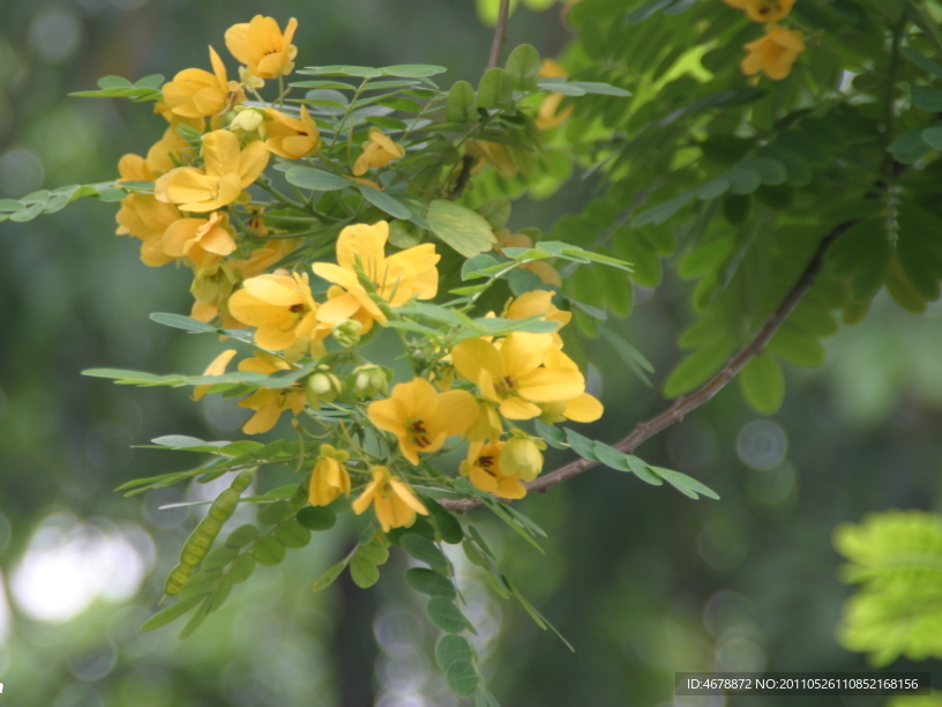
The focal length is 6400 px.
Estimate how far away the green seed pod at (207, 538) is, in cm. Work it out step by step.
Endpoints: (249, 469), (164, 596)
True span ≈ 4.5 cm
Span in pixels = √((249 - 164)² + (596 - 469)²) = 153 px
Depth = focal length · true span / span in pixels = 6400 · 4.5 / 153 = 188.2 cm
